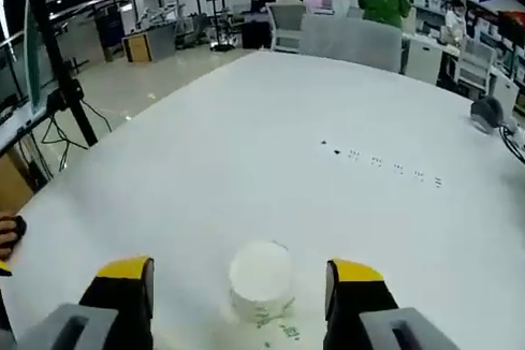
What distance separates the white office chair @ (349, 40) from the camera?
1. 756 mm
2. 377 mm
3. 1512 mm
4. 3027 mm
1. 756 mm

